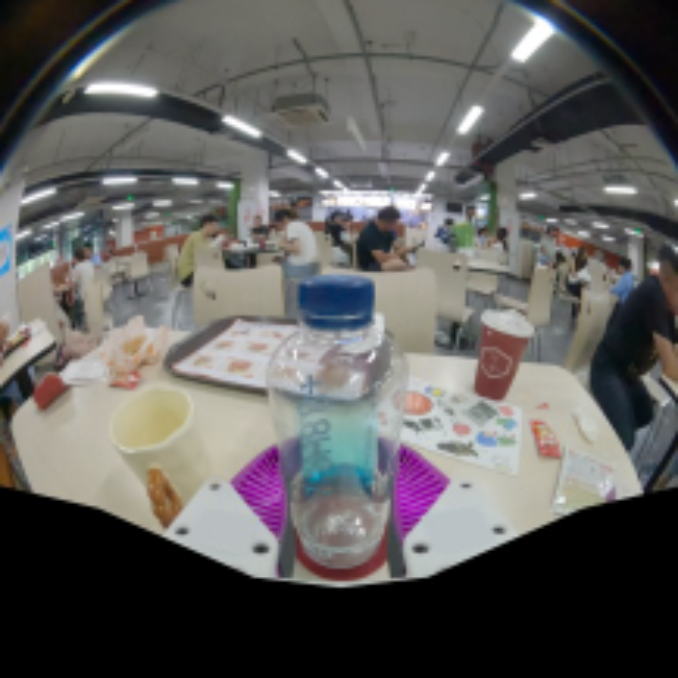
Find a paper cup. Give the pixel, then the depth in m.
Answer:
(160, 448), 0.159 m

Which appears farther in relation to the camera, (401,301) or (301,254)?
(301,254)

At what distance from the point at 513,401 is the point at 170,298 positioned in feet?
15.917

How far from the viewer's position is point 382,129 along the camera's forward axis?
4.363m

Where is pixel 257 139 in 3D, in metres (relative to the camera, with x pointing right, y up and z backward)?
(-1.500, 3.656, -3.812)

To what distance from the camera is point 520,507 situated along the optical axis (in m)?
0.195

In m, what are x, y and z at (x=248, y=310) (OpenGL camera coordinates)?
(-0.288, 0.089, -0.834)

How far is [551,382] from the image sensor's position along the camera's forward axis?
0.410m

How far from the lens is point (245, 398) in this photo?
0.388 metres

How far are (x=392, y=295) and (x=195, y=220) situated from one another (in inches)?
310.99

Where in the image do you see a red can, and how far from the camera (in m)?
[504,354], 0.339 m

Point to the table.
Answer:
(495, 495)

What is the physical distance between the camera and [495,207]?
5.046 m

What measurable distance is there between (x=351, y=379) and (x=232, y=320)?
64.3cm

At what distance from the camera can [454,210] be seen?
21.482ft

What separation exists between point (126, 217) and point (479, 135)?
899.6cm

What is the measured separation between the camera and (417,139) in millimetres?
4674

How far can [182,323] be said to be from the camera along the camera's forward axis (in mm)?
2847

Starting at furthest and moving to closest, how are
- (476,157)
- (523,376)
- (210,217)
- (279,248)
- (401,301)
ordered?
(476,157) > (279,248) > (210,217) > (401,301) > (523,376)

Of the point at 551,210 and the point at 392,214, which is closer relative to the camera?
the point at 392,214
